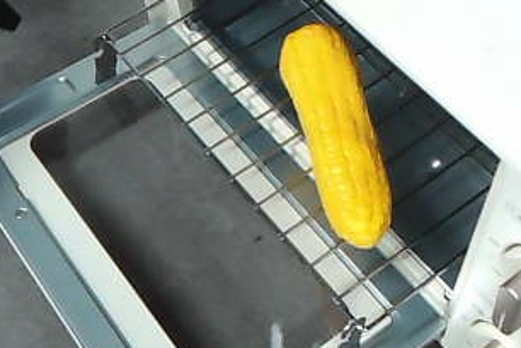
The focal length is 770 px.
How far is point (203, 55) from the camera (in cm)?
50.9
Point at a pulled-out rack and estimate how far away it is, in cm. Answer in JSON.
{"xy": [246, 149], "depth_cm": 51.1}
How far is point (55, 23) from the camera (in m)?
0.582
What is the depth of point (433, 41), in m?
0.288
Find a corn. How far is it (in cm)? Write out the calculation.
Pixel: (337, 137)
Opposite edges: (305, 25), (375, 245)
Span in the image = sqrt((375 - 305)**2 + (245 - 25)**2) = 231 px
Actual span ~ 12.7 cm
Distance = focal length * actual span / span in the image = 770 * 12.7 / 231 = 42.3 cm
